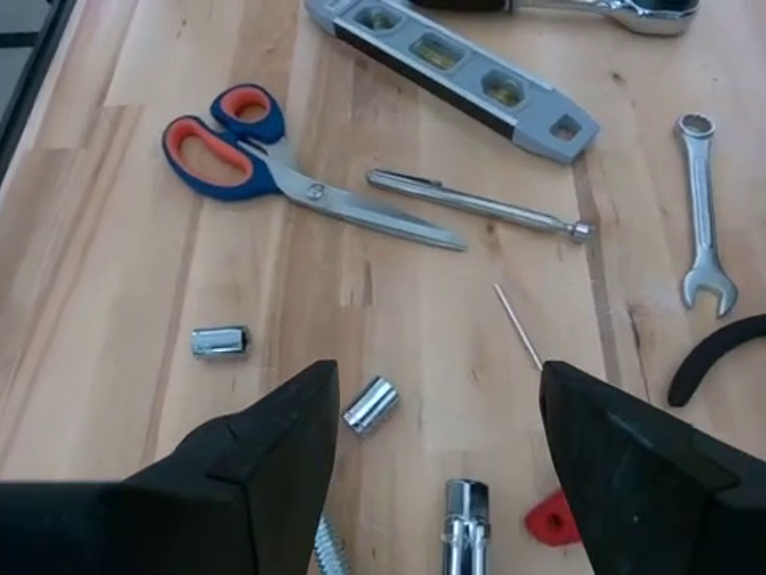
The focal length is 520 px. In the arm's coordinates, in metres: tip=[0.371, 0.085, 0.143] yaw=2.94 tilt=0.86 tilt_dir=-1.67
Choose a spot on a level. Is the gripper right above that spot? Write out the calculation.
Level: pixel (463, 72)
Where the gripper would land: (453, 478)
Offset right in the picture ≈ 0.019 m
Offset up in the picture ≈ 0.239 m
Picture right, in the arm's axes = (cos(yaw), sin(yaw)) = (cos(2.94), sin(2.94)) = (-0.980, 0.200)
Picture up, in the arm's axes = (-sin(yaw), cos(yaw)) = (-0.200, -0.980)
Move = offset right · picture right + offset up · picture up = 0.019 · (-0.980, 0.200) + 0.239 · (-0.200, -0.980) = (-0.066, -0.230) m
Target = tip + move = (0.371, 0.085) + (-0.066, -0.230) = (0.305, -0.145) m
Distance to move = √((-0.066)² + (-0.230)²) = 0.239 m
Lined up (within 0.02 m)? 0.239 ≥ 0.02, so no
